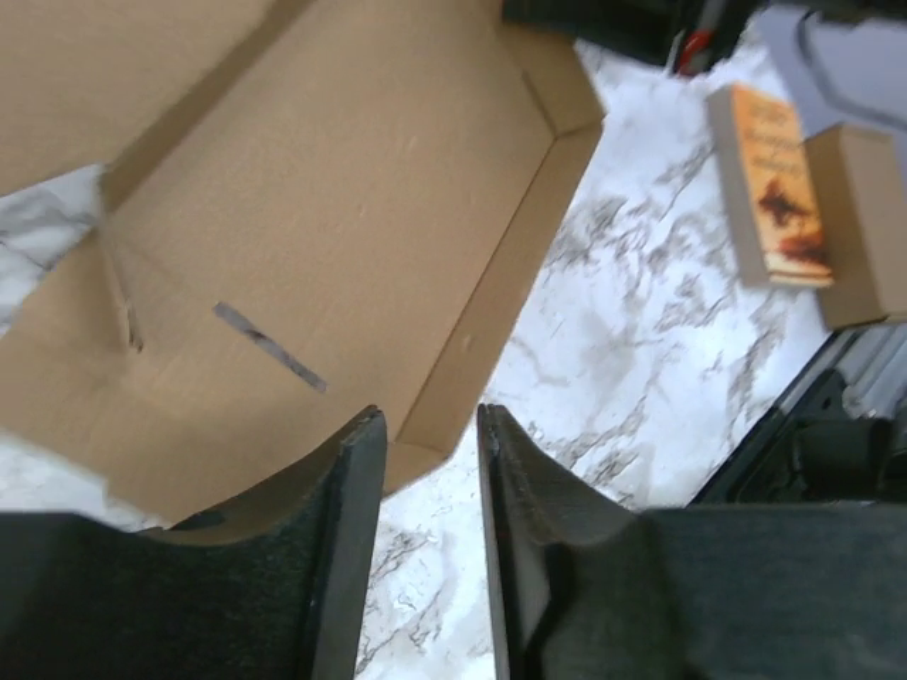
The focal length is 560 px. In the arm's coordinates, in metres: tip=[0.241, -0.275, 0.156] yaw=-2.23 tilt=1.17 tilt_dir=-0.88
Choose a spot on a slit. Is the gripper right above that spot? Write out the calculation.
Slit: at (269, 346)
Spot straight below the gripper: (308, 447)
Error right in the image ~ -0.033 m
Error up in the image ~ 0.028 m
Image right, in the arm's axes = (cos(yaw), sin(yaw)) = (cos(-2.23), sin(-2.23)) = (-0.612, -0.790)
Image up, in the arm's axes = (-sin(yaw), cos(yaw)) = (0.790, -0.612)
Move = error right * image right + error up * image up = -0.033 * (-0.612, -0.790) + 0.028 * (0.790, -0.612) = (0.042, 0.009) m
New position = tip + move = (0.241, -0.275) + (0.042, 0.009) = (0.283, -0.266) m
Length of the move = sqrt(0.042**2 + 0.009**2) = 0.043 m
Lined up (within 0.02 m)? 0.043 >= 0.02, so no
